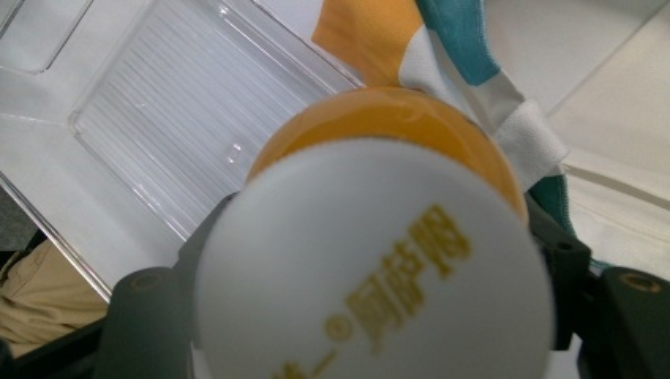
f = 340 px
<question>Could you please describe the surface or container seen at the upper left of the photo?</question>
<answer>It is a clear plastic tray with a ribbed floor.</answer>
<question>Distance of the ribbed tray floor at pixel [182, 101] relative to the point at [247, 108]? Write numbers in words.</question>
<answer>five centimetres</answer>
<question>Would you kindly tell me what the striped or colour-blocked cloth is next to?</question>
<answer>The clear plastic tray</answer>
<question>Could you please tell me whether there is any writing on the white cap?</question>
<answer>Yes, there is.</answer>
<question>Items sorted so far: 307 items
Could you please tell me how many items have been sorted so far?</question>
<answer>307 items</answer>
